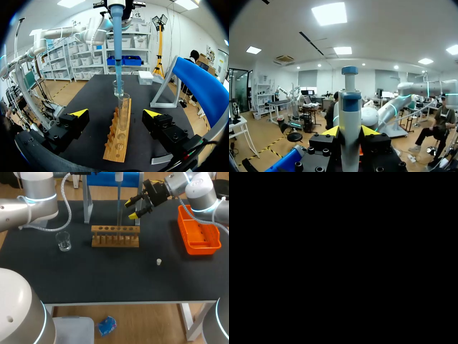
Range to point (282, 113)?
Answer: Roughly 3.67 metres.
How far is point (383, 78) from me, looking through this camera?
Answer: I'd estimate 5.18 metres.
How far from point (368, 66) is point (366, 28)?
Answer: ~3.25 metres
point (363, 69) further from lens than point (366, 28)
Answer: Yes.
I'd like the distance from the camera to point (407, 106).
Answer: Maybe 2.11 metres.
